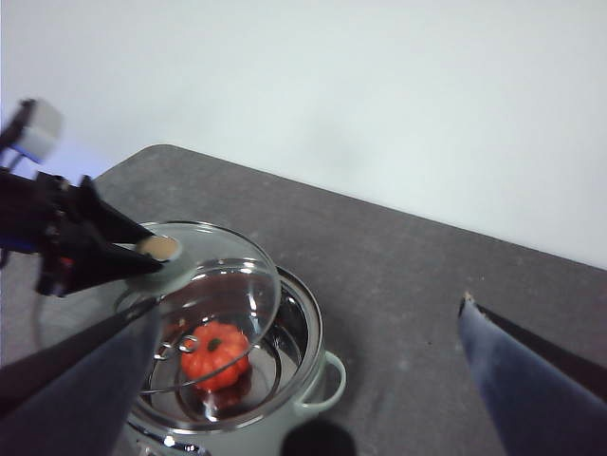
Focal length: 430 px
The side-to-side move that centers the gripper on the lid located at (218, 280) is 12 centimetres to the left.
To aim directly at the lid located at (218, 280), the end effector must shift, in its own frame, down.
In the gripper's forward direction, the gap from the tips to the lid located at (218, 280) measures 38 centimetres.
